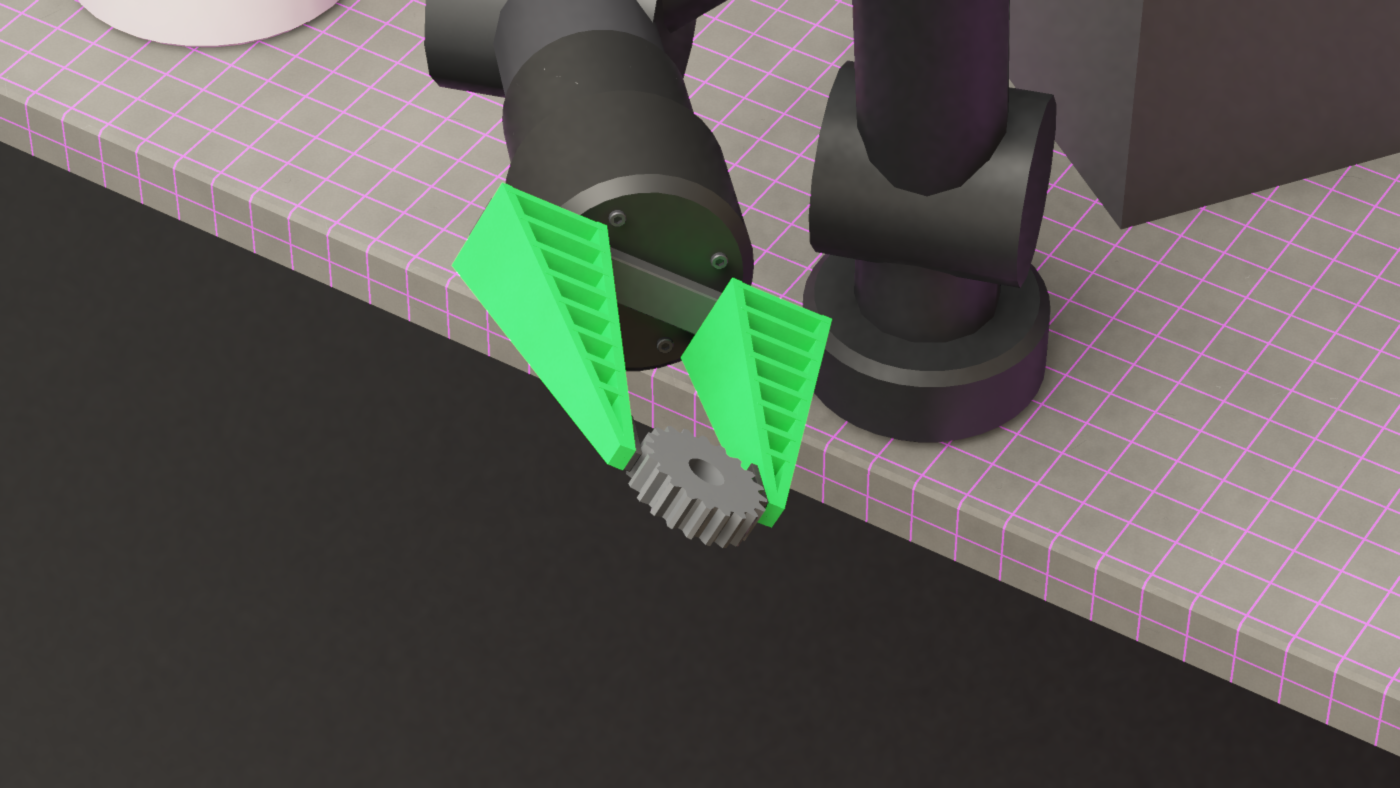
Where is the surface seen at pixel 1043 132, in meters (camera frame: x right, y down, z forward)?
(0.119, -0.091, 1.384)

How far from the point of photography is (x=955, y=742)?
8.136 ft

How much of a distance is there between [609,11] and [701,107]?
1.125ft

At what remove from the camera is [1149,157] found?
1502 mm

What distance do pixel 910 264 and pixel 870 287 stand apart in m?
0.027

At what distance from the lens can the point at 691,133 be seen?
116.8 cm

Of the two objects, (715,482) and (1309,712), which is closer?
(715,482)

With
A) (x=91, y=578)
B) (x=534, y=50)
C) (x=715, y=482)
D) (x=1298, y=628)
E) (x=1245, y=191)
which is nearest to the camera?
(x=715, y=482)

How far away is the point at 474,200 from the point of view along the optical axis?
1.534 m

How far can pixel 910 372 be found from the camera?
1.414 m

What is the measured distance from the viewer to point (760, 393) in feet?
3.646

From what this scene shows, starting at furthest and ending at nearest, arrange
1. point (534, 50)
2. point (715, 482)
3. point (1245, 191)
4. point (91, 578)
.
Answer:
point (91, 578) → point (1245, 191) → point (534, 50) → point (715, 482)

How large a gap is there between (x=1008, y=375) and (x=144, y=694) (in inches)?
47.00

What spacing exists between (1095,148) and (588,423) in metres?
0.501

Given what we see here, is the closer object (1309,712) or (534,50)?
(534,50)

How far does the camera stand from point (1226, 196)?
153.3 cm

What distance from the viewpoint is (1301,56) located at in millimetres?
1498

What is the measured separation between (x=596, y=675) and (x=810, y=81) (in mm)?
987

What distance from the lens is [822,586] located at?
257.7 cm

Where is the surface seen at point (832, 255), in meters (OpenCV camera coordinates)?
(0.048, -0.051, 1.458)

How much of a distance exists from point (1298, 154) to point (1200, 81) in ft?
0.226

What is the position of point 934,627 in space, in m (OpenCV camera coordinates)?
(0.150, 0.149, 2.551)
